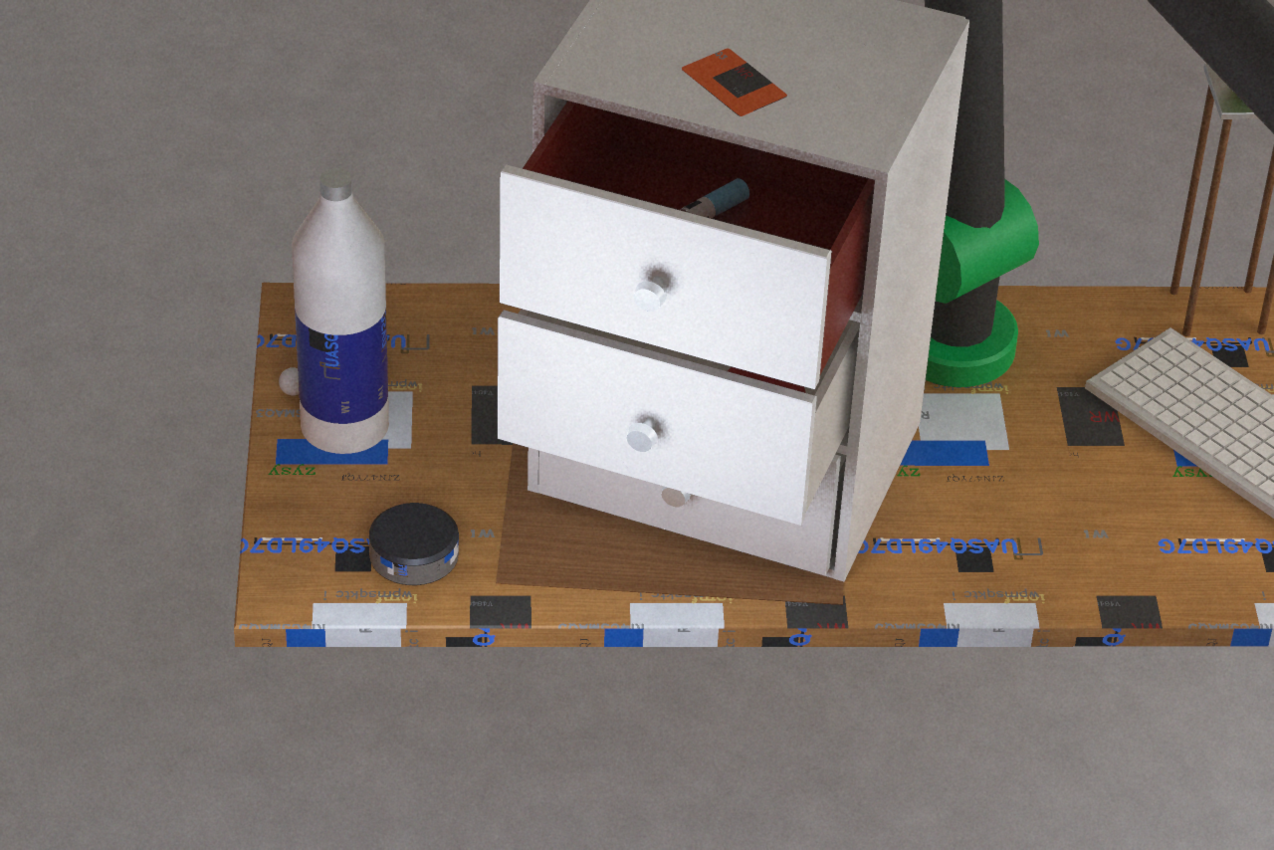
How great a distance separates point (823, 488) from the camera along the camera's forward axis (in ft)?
9.97

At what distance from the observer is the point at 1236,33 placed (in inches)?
109.89

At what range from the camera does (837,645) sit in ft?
10.16

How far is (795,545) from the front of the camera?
10.171 ft

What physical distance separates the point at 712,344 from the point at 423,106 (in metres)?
2.13

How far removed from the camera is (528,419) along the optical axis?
2970 millimetres

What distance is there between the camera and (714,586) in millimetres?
3113

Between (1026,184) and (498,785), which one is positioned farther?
(1026,184)

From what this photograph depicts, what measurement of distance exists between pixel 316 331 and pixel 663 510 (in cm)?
37.4

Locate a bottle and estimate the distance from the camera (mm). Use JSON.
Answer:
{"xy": [340, 321], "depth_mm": 3119}

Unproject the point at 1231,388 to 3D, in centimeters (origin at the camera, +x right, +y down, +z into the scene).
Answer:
(60.4, -3.7, 332.4)

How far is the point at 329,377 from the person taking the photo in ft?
10.39

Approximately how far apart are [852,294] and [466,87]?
2135 millimetres

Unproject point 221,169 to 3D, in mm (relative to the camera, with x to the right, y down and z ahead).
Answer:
(-604, -371, 4762)

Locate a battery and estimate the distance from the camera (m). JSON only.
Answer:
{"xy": [720, 200], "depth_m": 2.980}

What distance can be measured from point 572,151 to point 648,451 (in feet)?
0.91

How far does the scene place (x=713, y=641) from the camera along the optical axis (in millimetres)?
3089

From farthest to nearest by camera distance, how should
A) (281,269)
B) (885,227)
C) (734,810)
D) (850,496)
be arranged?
(281,269), (734,810), (850,496), (885,227)
